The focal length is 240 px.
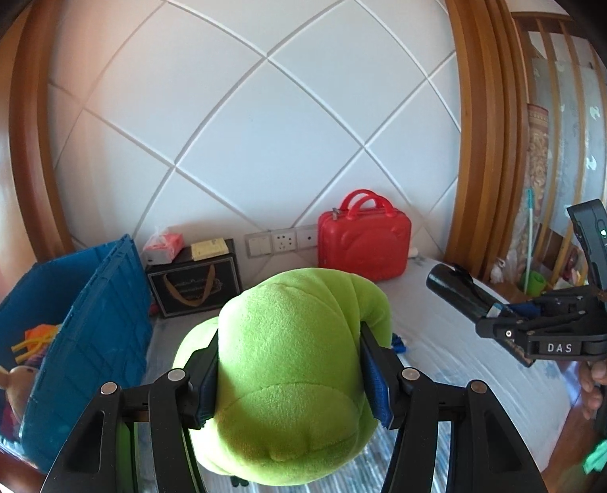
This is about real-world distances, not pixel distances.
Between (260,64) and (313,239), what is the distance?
597 mm

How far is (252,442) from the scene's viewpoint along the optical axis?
6.6 cm

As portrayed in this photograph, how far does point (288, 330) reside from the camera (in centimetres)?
9.0

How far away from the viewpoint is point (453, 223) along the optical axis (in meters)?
0.910

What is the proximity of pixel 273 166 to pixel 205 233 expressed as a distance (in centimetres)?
29.9

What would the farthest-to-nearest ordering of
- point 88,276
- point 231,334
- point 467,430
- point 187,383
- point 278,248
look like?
point 278,248 → point 88,276 → point 231,334 → point 187,383 → point 467,430

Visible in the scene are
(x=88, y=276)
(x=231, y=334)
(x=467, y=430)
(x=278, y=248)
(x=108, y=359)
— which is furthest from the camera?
(x=278, y=248)

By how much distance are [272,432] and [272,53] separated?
80.7cm

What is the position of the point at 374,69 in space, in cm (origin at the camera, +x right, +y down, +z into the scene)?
(24.4, -59.8, 64.0)

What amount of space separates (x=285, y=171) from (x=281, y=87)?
10.46 inches

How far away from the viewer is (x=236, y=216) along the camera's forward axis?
74.3 cm

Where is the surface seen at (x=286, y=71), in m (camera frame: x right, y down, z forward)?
(-0.045, -0.521, 0.592)

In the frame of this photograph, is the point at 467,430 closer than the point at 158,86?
Yes

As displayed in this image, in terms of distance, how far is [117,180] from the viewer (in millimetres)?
575

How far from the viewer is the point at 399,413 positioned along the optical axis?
0.193ft

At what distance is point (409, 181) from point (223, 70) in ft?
2.442

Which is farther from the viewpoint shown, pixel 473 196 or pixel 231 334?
pixel 473 196

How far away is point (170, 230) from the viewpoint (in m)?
0.693

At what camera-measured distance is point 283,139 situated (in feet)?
2.240

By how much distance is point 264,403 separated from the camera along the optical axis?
73 mm

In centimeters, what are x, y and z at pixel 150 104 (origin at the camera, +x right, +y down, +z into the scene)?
(-43.4, -42.2, 52.0)

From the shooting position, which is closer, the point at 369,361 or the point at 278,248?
the point at 369,361

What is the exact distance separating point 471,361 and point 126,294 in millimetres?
838
